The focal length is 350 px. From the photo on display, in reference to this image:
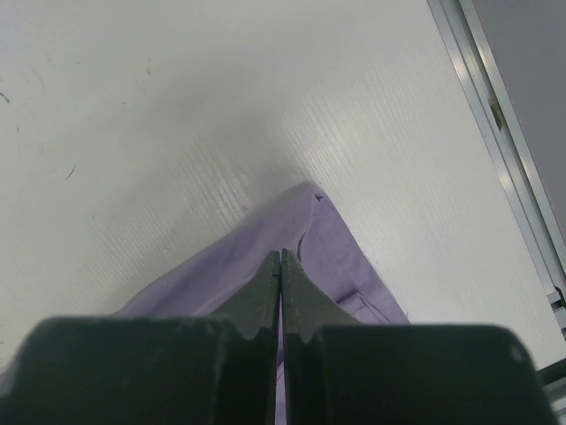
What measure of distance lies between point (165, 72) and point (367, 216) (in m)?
0.182

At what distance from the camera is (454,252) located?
0.278 meters

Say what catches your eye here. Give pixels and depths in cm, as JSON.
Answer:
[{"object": "purple cloth", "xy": [340, 252], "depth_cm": 27.5}]

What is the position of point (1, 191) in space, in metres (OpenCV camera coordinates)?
(-0.214, -0.019, 0.259)

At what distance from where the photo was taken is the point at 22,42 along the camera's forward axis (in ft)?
0.776

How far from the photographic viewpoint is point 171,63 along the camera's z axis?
0.242 metres

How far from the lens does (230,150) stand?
0.256 meters

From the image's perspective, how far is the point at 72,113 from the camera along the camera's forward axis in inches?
9.75

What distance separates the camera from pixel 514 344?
3.3 cm

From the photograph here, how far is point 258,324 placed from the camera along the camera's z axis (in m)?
0.073

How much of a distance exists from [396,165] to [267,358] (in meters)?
0.240

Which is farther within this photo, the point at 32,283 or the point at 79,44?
the point at 32,283

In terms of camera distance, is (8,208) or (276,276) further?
(8,208)

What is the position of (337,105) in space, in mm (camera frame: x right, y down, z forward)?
(39, -81, 251)

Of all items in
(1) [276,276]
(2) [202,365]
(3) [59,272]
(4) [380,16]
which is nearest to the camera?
(2) [202,365]

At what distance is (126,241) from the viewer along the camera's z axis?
0.270 meters

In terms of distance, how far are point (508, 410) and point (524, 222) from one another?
30.7 centimetres

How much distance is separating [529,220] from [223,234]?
248mm
